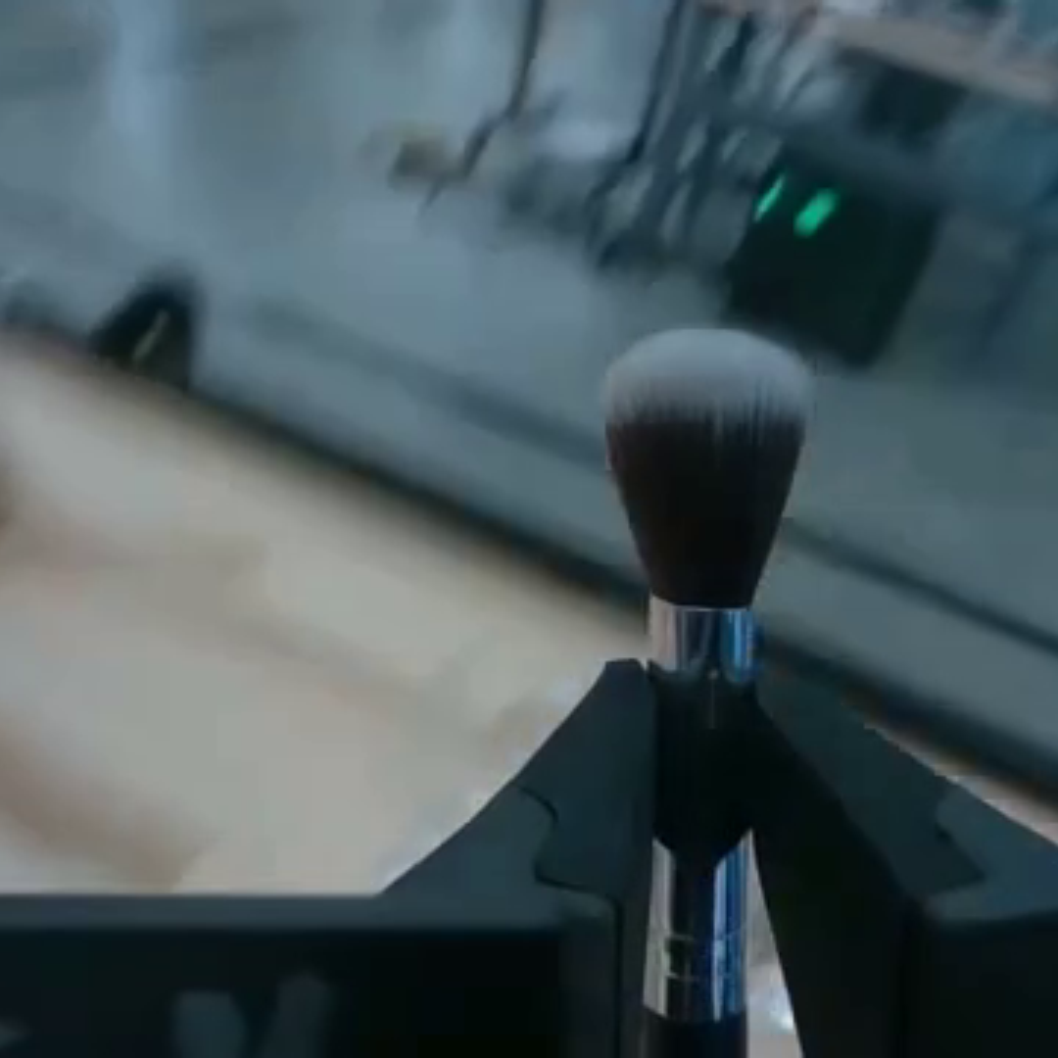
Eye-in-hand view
Prompt: How wide do my fingers need to spread to hold the fluffy pale-tipped brush at column 706, row 392?
Response: Something like 1.9 cm.

Prompt: What's the depth to the fluffy pale-tipped brush at column 706, row 392?
Response: 9.4 cm from the camera.

Prompt: i need the depth for the silver ferrule at column 700, row 636
Response: That's 9.7 cm.

